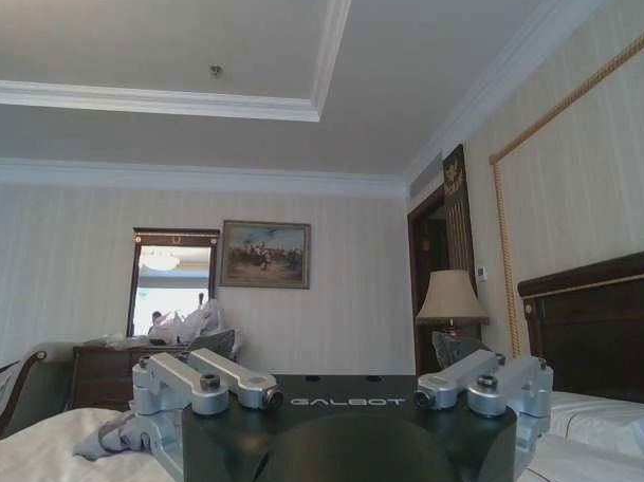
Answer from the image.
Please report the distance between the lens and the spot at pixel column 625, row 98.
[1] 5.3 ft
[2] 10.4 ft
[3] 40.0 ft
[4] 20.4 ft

[1]

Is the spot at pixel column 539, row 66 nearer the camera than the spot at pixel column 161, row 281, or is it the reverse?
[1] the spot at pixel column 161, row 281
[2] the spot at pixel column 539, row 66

[2]

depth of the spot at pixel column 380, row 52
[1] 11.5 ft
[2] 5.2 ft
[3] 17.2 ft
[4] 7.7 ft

[4]

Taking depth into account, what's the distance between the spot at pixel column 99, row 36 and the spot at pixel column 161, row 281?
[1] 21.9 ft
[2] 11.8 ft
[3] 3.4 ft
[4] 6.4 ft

[4]

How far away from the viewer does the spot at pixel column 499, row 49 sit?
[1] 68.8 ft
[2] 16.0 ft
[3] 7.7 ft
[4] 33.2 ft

[3]

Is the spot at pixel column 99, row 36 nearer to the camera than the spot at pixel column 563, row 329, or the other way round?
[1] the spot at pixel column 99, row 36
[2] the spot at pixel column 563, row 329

[2]

